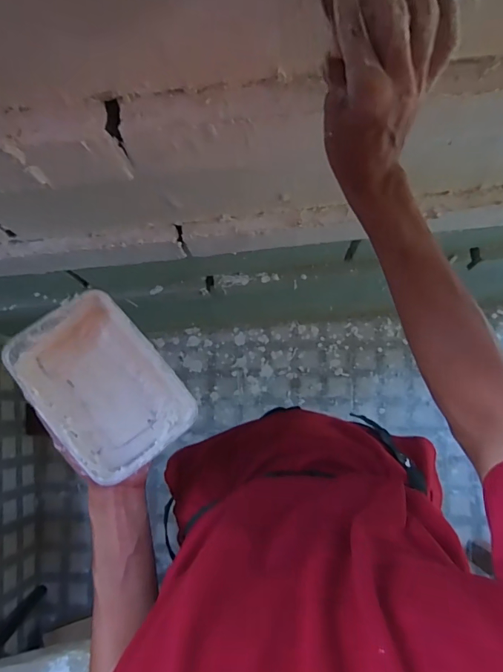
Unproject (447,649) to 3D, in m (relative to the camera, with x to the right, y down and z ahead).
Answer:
(0.097, 0.155, 0.200)

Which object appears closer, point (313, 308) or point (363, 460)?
point (363, 460)

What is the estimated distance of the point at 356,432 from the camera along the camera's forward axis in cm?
49.7

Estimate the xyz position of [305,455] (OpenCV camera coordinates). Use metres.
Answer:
(0.059, 0.130, 0.454)

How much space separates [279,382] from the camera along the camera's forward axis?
150.8 centimetres

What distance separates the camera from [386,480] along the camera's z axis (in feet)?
1.295

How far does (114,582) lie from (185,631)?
19.2cm

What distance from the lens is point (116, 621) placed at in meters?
0.390

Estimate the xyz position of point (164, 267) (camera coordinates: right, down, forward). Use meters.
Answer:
(-0.205, -0.159, 1.013)

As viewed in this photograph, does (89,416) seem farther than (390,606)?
Yes

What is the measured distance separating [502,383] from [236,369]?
1199 millimetres

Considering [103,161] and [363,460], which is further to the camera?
[103,161]

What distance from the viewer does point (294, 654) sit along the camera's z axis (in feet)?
0.726

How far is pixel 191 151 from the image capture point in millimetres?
503

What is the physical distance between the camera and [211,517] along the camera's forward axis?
36.5 cm

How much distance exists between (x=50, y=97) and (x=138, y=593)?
1.709 ft

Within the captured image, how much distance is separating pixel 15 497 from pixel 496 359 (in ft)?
4.764

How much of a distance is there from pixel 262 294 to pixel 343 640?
1.348 meters

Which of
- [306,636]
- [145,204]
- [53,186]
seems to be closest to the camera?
[306,636]

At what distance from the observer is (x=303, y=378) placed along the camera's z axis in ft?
4.952

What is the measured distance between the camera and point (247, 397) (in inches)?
58.98

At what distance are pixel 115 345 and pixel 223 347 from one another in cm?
110.9

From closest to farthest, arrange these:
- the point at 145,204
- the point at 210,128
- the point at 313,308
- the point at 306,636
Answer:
the point at 306,636 → the point at 210,128 → the point at 145,204 → the point at 313,308
